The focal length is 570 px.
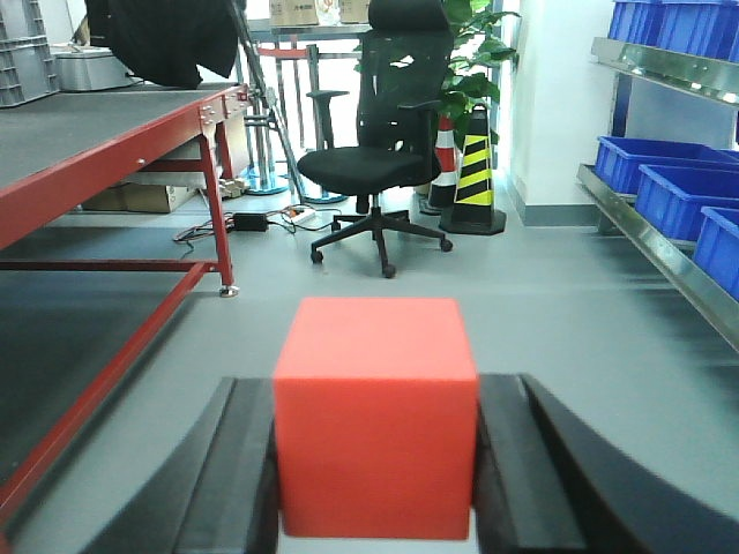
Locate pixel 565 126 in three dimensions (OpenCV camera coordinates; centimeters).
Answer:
(90.3, -60.6, 265.6)

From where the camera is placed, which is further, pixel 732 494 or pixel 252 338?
pixel 252 338

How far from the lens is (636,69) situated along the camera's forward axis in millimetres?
1935

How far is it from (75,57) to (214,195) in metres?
0.861

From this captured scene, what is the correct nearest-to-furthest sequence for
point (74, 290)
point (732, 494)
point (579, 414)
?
point (732, 494) → point (579, 414) → point (74, 290)

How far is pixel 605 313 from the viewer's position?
2.053 metres

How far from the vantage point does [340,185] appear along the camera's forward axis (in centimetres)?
231.7

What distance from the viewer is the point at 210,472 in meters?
0.083

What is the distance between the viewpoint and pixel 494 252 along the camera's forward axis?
8.497ft

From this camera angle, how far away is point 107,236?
10.036ft

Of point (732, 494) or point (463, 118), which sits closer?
point (732, 494)

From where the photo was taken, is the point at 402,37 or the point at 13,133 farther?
the point at 402,37

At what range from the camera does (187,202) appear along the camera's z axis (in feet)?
11.458

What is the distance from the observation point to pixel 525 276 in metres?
2.360

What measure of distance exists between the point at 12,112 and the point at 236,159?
0.814 meters

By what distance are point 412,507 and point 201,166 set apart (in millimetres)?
2179

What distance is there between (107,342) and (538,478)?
2.207 metres

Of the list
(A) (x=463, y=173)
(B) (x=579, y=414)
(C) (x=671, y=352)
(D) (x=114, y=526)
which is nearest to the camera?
(D) (x=114, y=526)

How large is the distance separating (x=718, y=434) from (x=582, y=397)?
0.339 metres

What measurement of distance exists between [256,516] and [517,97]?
315.6 cm

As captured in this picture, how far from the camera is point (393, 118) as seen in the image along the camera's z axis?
8.625 feet

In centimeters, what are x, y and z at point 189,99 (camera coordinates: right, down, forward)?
(-66.0, -57.7, 210.1)

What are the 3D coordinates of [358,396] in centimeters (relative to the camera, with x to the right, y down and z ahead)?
(-0.2, 2.2, 9.1)
